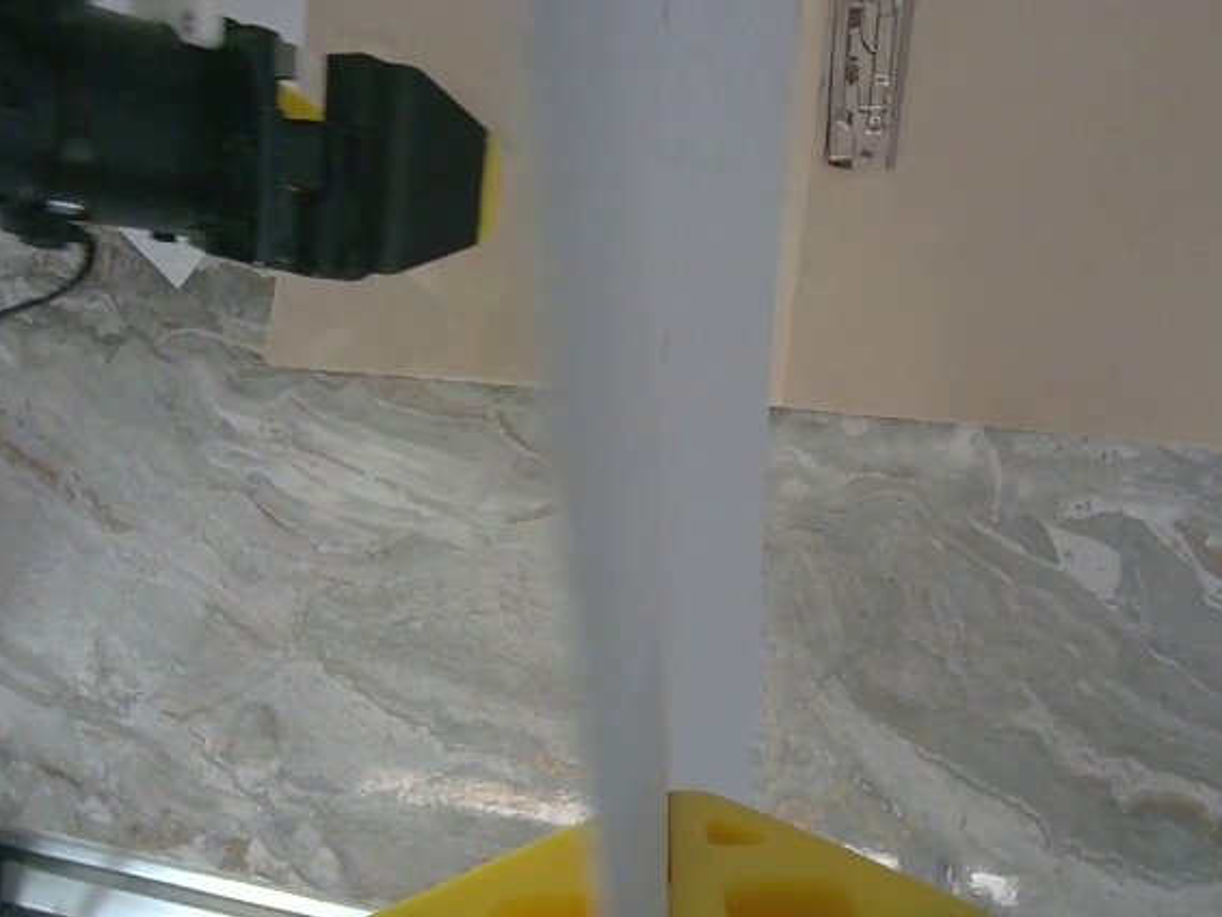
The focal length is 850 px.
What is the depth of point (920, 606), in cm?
35.5
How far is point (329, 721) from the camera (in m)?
0.411
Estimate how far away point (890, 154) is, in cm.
35.9
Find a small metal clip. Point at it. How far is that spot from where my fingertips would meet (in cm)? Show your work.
Where the fingertips would meet: pixel (667, 839), depth ≈ 9.3 cm
Small metal clip: pixel (868, 42), depth ≈ 36.2 cm
Forward = object depth - fingertip depth = 36.2 - 9.3 = 26.9 cm
Right of the fingertips ≈ 9.0 cm
Down from the fingertips ≈ -24.2 cm
Total distance = √(forward² + right² + down²) = √(26.9² + 9.0² + (-24.2)²) = 37.3 cm
